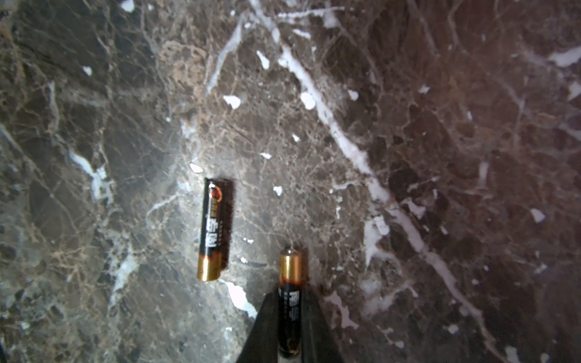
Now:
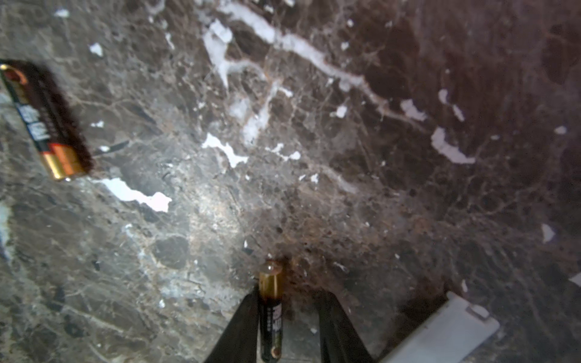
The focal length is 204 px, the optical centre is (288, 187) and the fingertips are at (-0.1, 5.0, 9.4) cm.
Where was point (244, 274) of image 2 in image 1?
out of view
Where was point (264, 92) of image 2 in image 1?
[395, 284]
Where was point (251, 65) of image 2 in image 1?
[394, 259]
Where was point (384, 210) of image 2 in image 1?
out of view
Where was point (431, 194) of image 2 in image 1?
out of view
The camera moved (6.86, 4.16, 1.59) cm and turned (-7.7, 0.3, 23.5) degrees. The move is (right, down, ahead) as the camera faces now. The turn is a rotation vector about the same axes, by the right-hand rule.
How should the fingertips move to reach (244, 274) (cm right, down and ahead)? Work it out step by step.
Match in image 1: out of view, so can't triangulate
Depth by eye ≈ 9.6 cm
Right of the camera ≈ -2.1 cm
Down from the camera ≈ 3.8 cm
Offset = (right, down, depth) − fingertips = (-2.1, 3.8, 9.6) − (-0.1, 5.0, 9.4) = (-2.0, -1.2, 0.2) cm
Between the fingers? maybe
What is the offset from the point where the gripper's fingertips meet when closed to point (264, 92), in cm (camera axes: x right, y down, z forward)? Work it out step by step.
Match in image 1: (395, 284)
Lens distortion: small
With the camera's turn undone = (395, 284) rotated by (7.7, -0.3, -23.5) degrees = (413, 205)
Parallax in x = 413 − 264 = 149 px
Pixels from centre = 413 − 288 = 125 px
Depth = (focal length × move right − pixels from centre × move ahead) ÷ parallax = (204 × 6.86 − 125 × 1.59) ÷ 149 = (1399.44 − 198.75) ÷ 149 = 1200.69 ÷ 149 = 8.1 cm
Right of the camera ≈ -0.9 cm
Down from the camera ≈ -3.5 cm
Offset = (right, down, depth) − fingertips = (-0.9, -3.5, 8.1) − (-0.1, 5.0, 9.4) = (-0.8, -8.5, -1.3) cm
Between the fingers? no
